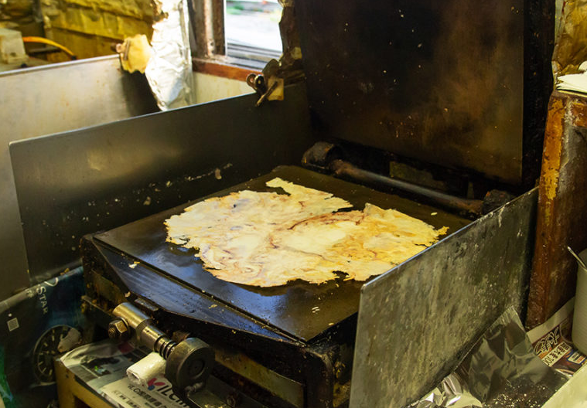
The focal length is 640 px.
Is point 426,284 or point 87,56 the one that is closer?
point 426,284

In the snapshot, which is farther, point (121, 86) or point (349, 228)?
point (121, 86)

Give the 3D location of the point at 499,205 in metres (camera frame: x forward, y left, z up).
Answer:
(1.36, -0.43, 0.00)

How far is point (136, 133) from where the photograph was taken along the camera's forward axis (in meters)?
1.48

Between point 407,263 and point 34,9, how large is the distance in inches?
109

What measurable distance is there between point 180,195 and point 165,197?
1.9 inches

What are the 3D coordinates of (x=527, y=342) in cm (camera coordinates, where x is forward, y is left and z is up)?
(121, -44, -26)

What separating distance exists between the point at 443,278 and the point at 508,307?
0.96 ft

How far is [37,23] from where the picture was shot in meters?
3.09

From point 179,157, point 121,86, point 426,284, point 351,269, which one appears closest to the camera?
point 426,284

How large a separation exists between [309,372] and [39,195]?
27.9 inches

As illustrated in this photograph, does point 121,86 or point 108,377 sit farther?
point 121,86

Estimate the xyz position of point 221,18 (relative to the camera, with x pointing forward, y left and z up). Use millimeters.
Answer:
(2464, 275, 709)

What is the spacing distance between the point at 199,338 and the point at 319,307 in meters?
0.21

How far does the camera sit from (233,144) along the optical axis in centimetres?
169

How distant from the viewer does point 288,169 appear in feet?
5.74

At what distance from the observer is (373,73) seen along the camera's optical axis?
5.11 feet

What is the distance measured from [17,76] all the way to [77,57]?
948 mm

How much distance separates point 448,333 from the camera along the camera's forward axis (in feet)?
3.64

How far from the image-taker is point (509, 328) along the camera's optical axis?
1.21 meters

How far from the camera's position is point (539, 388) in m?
1.15

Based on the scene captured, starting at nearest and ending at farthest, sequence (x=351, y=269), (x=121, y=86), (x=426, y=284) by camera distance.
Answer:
(x=426, y=284) → (x=351, y=269) → (x=121, y=86)

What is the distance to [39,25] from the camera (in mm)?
3096
